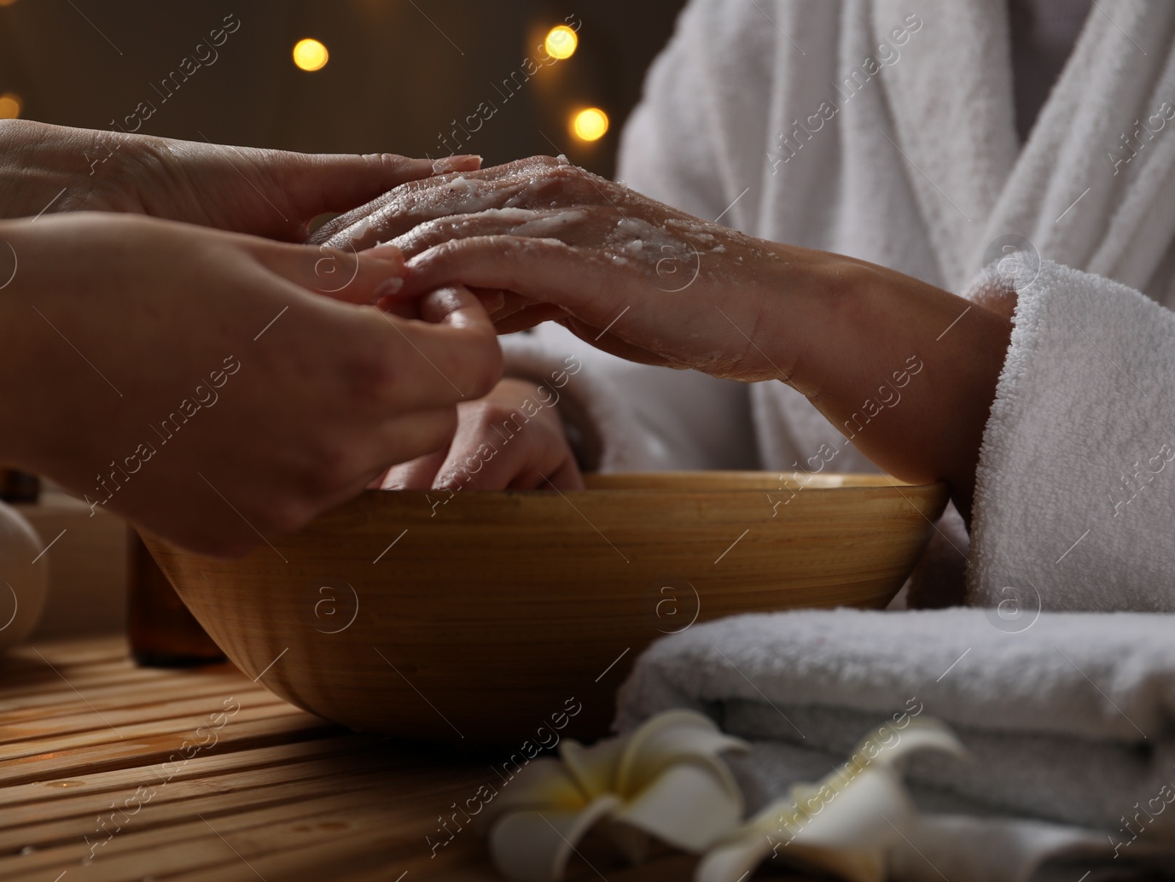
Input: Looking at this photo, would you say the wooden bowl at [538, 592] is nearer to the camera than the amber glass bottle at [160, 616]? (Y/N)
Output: Y
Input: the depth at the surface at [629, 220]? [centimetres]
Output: 56
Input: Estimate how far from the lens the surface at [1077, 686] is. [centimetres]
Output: 39
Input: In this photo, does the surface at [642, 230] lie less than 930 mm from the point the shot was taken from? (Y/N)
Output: Y
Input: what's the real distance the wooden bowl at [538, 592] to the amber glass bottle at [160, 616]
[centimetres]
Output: 29
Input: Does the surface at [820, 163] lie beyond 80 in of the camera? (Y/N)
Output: N
